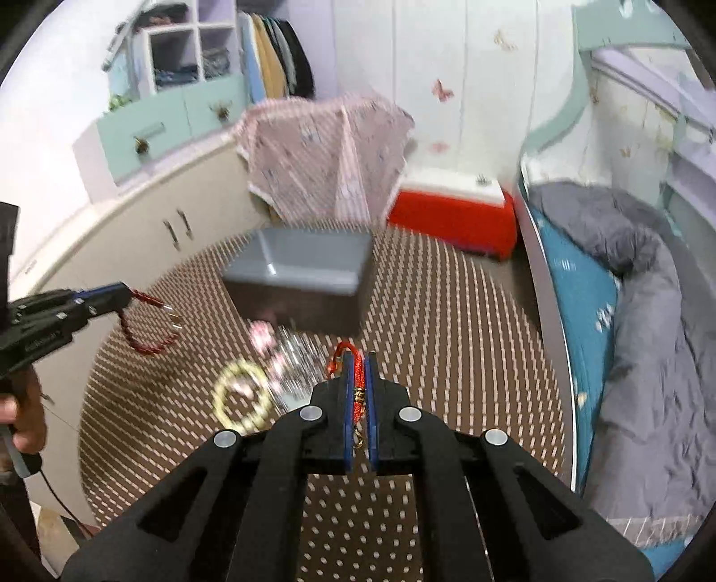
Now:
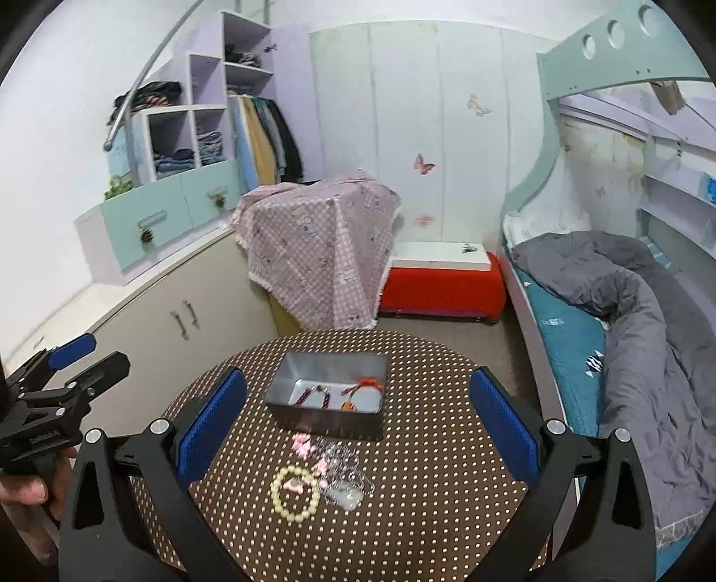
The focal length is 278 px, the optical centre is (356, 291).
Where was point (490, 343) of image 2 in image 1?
[496, 281]
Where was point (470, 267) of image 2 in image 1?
[483, 199]
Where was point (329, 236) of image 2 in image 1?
[334, 146]
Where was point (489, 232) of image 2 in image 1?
[506, 168]
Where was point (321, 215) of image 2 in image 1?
[327, 125]
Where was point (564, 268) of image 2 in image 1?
[582, 215]
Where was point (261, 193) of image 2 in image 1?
[267, 105]
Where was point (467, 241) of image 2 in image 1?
[482, 174]
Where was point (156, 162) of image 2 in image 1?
[157, 77]
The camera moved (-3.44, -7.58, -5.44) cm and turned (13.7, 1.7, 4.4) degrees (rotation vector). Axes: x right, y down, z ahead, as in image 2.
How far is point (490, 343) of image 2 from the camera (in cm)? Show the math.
Match in image 1: (496, 281)
Lens distortion: too large to triangulate
Depth ≈ 140.3 cm
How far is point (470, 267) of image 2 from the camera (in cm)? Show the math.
Match in image 1: (483, 199)
Lens distortion: too large to triangulate
Depth ≈ 141.4 cm
